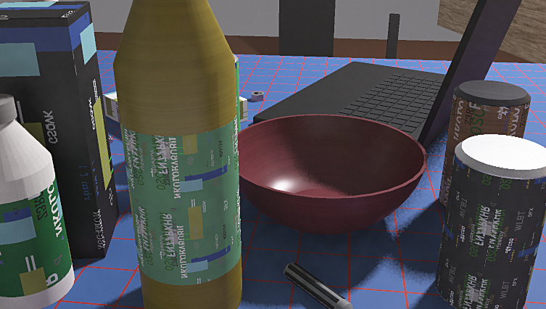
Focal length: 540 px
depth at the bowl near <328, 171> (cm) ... 58.5
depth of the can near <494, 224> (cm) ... 36.1
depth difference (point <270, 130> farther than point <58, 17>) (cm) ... 19.8
